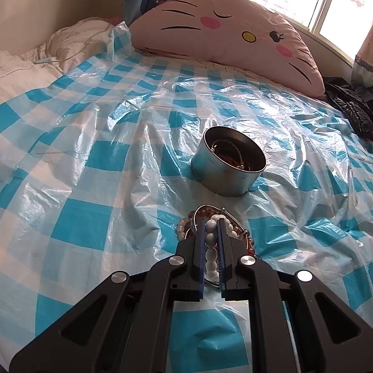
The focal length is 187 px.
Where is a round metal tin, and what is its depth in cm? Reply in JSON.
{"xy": [227, 168], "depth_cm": 22.2}
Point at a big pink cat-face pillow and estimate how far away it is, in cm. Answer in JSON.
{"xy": [224, 26], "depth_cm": 65.7}
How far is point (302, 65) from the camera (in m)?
0.762
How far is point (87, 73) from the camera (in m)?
0.358
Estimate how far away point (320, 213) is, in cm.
26.2
